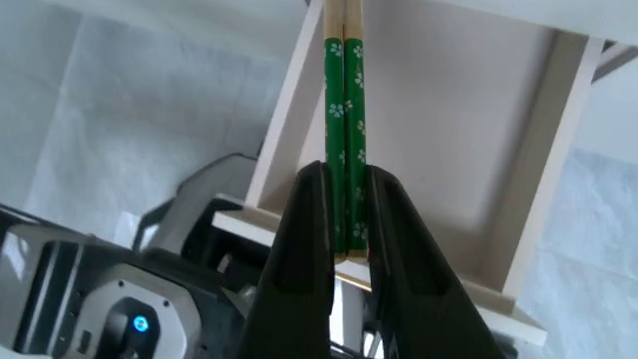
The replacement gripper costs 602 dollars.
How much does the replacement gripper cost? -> The replacement gripper costs 602 dollars.
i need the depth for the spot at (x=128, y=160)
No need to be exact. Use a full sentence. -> The distance from the camera to the spot at (x=128, y=160) comes out to 114 cm.
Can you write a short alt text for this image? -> Black gripper holding two green patterned sticks above an empty drawer.
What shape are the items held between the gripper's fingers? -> They are long, thin and straight, like sticks.
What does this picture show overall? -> A black gripper holds a pair of green, flower-patterned sticks like chopsticks over an open, empty pale drawer, with robotic equipment and a grey tiled floor around it.
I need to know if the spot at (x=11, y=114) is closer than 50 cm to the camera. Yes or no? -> no
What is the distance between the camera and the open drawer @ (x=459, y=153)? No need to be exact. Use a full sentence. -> The scene depth at the open drawer @ (x=459, y=153) is 61 cm.
